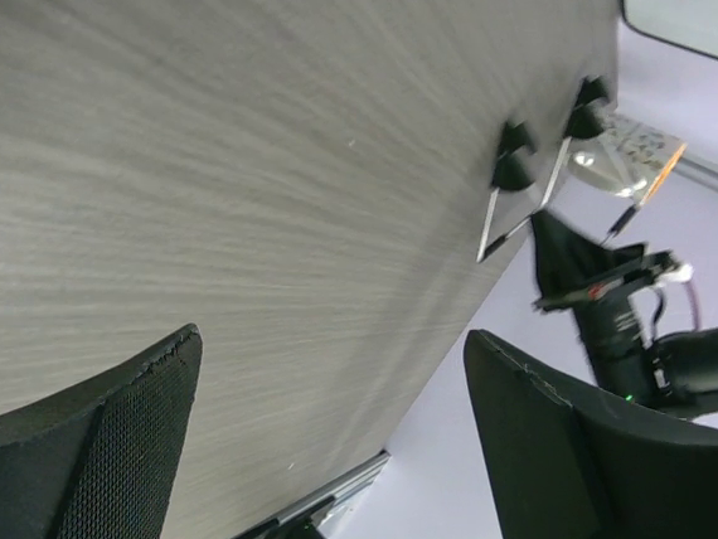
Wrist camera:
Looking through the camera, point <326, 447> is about 62.7 cm away.
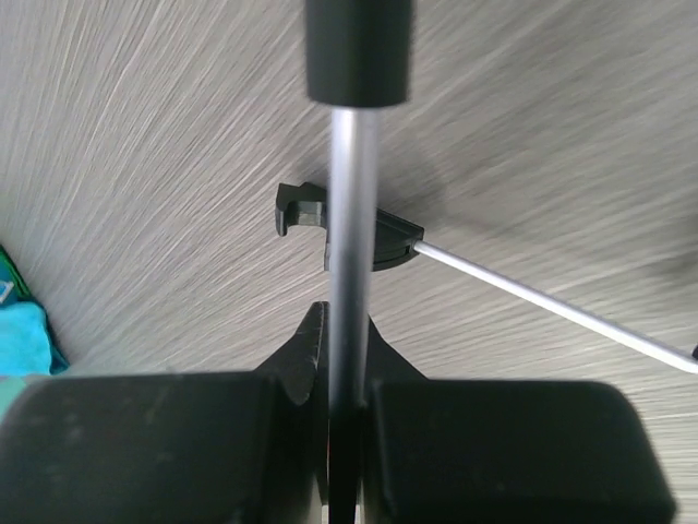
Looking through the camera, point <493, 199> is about 17.1 cm away.
